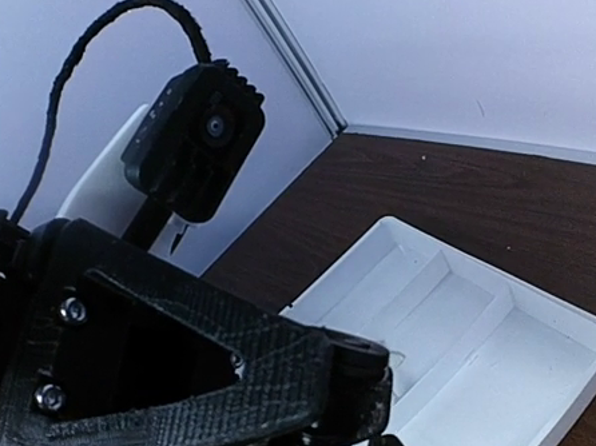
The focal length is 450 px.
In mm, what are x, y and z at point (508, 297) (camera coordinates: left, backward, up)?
(-171, -339, -61)

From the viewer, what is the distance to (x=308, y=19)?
2.080ft

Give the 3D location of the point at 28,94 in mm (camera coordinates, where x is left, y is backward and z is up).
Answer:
(358, -513, 170)

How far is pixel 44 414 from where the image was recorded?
0.08 metres

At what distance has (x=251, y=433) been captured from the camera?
0.07 metres

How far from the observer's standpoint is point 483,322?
33.5cm

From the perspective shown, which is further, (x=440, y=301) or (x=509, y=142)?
(x=509, y=142)

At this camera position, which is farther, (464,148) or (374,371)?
(464,148)

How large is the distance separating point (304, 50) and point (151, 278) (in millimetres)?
681

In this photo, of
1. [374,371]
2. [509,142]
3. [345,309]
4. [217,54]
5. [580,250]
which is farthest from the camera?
[217,54]

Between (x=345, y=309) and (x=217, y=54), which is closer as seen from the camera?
(x=345, y=309)

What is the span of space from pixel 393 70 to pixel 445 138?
0.12 meters

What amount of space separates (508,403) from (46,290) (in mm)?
312

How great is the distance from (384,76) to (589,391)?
1.631 feet

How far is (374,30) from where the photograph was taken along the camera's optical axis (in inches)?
21.87

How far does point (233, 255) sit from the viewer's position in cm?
64.9

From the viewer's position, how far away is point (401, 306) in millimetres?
400

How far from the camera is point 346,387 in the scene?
0.268ft

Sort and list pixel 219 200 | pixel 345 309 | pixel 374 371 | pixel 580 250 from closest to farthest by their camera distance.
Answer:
1. pixel 374 371
2. pixel 219 200
3. pixel 580 250
4. pixel 345 309

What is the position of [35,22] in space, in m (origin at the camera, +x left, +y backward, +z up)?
(0.350, -0.494, 0.266)

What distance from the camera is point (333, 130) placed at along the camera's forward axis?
79.2cm

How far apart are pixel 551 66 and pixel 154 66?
515 millimetres

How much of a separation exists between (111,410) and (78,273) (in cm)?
3.4
